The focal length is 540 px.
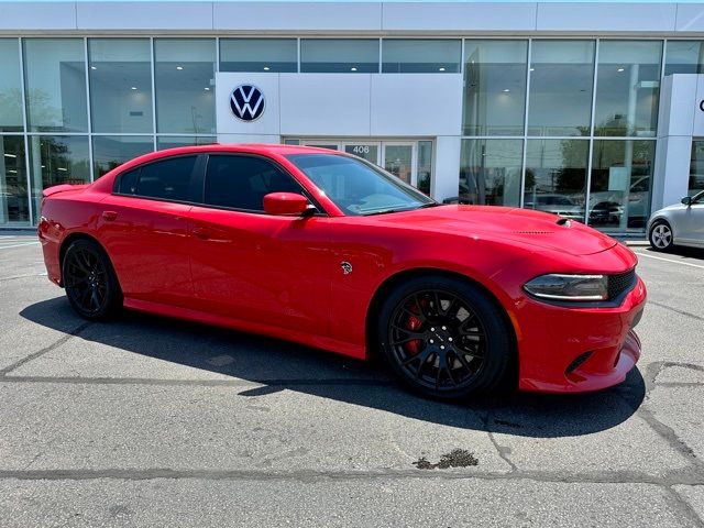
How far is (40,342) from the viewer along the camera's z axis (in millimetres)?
4414

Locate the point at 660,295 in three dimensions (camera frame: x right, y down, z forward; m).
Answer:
(3.68, 0.37, 6.42)

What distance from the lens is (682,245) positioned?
10.5 metres

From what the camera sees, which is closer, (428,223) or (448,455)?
(448,455)

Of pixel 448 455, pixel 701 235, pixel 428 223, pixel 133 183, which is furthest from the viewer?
pixel 701 235

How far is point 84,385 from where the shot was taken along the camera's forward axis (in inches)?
139

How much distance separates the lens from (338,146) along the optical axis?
44.0ft

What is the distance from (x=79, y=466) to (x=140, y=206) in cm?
243

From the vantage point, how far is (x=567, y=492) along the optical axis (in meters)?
2.37

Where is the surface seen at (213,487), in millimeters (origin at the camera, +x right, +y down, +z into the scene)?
(-615, 997, 2400)

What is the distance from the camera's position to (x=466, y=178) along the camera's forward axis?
45.0 feet

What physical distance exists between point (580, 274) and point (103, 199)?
393 centimetres

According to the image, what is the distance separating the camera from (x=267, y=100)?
12.9m

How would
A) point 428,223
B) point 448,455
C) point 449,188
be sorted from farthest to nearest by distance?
point 449,188
point 428,223
point 448,455

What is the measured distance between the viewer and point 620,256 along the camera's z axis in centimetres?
328

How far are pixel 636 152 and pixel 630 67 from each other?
7.03ft

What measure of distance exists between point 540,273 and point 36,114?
15.6m

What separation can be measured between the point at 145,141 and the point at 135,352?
455 inches

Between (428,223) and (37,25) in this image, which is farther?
(37,25)

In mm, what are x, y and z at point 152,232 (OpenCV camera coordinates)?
(-1596, -251, 4309)

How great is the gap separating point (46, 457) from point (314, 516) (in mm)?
1423

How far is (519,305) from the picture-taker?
2.92 meters
